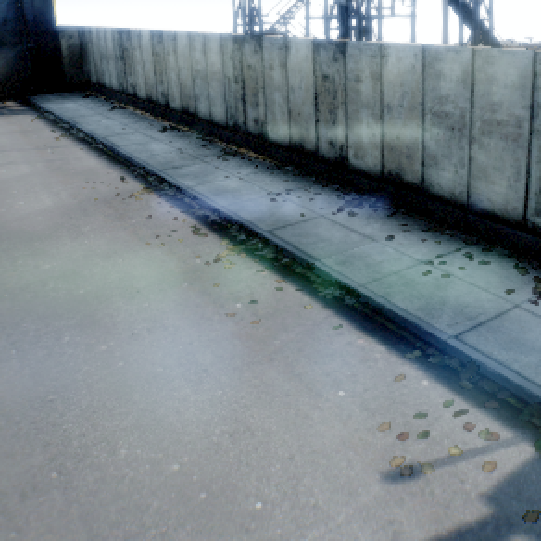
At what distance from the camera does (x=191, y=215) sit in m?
13.3

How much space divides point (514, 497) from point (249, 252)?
6.54 meters

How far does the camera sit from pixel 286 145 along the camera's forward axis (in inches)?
615

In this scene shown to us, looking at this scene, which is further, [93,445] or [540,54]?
[540,54]

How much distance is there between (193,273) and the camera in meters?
10.6

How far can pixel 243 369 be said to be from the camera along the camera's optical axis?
7956mm

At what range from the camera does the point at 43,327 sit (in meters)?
9.30

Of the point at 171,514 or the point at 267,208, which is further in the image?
the point at 267,208

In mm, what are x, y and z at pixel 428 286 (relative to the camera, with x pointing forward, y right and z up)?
(9176, 2462, -192)

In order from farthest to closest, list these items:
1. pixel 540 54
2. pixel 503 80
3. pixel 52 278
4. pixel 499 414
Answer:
pixel 52 278
pixel 503 80
pixel 540 54
pixel 499 414

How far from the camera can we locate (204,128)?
19.8 metres

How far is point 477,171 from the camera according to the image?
10.2 metres

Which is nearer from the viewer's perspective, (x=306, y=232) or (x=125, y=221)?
(x=306, y=232)

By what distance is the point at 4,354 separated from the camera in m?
8.69

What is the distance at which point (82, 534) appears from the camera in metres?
5.92

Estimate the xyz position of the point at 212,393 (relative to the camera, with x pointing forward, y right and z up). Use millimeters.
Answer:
(7566, -668, -1395)

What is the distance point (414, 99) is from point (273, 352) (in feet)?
19.3

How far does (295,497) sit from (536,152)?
6.39 m

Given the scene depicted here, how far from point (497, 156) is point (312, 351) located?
472 centimetres

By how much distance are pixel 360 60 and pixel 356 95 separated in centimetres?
79

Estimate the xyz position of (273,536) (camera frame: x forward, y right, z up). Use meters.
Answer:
(5.70, 0.05, -2.24)

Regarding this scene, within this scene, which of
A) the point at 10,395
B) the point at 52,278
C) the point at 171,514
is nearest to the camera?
the point at 171,514

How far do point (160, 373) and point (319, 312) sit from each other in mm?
2479
